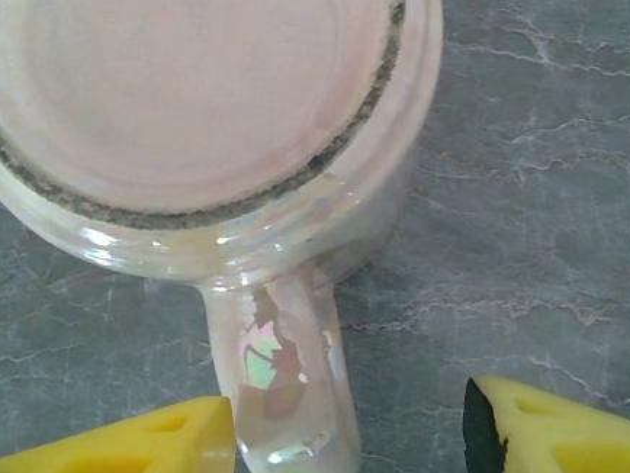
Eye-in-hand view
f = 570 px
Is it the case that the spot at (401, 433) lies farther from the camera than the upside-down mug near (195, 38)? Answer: yes
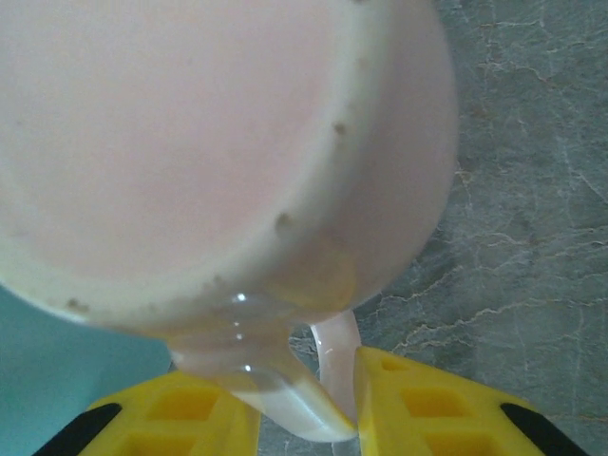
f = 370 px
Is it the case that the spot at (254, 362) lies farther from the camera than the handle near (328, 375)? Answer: no
